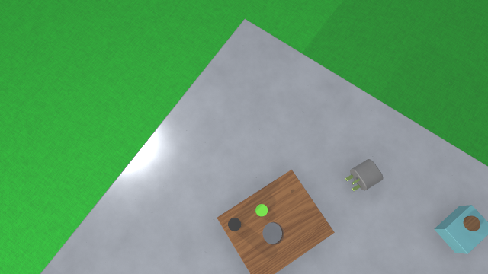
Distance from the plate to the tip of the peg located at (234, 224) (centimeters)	4.3
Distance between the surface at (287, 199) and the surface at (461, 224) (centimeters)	30.8
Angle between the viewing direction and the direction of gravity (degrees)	15
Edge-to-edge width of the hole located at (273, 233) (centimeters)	3.8
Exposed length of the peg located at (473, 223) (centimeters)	0.7
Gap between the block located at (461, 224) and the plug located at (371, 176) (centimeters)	12.9
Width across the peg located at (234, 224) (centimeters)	2.1
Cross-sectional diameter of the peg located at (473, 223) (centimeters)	2.5
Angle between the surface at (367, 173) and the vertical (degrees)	89
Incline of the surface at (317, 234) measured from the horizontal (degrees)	0
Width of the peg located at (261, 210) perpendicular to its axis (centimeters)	2.1
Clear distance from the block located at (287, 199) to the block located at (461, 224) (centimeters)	19.4
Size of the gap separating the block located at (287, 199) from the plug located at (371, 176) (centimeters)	8.1
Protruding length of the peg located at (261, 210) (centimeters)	1.0
